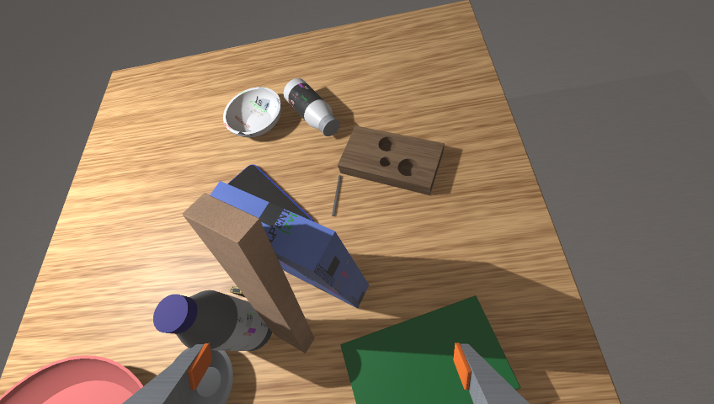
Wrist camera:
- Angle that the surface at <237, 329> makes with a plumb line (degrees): 0°
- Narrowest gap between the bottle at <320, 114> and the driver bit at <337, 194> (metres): 0.07 m
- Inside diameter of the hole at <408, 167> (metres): 0.03 m
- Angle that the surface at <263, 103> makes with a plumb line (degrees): 53°
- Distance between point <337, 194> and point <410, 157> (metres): 0.11 m
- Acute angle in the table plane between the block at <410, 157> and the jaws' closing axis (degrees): 21°
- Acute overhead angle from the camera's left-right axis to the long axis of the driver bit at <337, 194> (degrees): 83°
